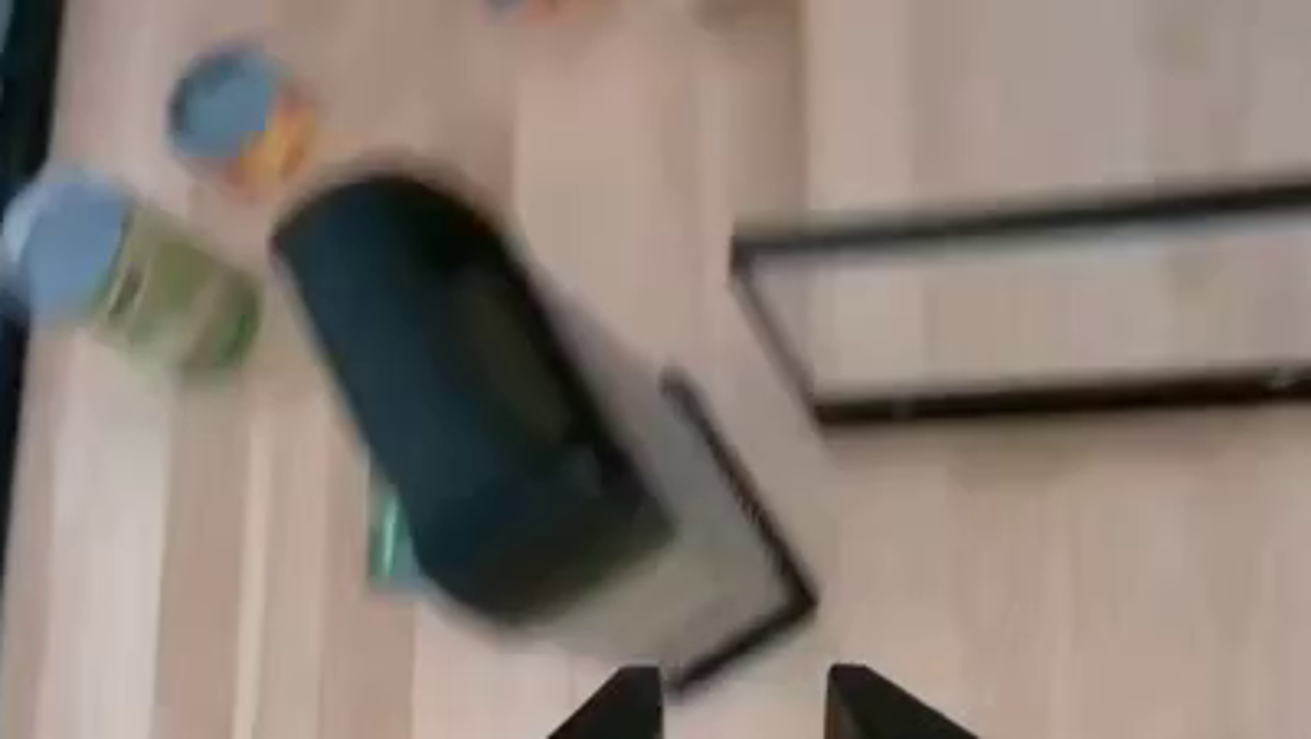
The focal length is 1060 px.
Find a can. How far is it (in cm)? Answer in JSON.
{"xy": [102, 266], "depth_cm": 44.3}
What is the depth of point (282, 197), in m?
0.544
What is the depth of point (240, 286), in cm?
51.7
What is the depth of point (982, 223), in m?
0.257
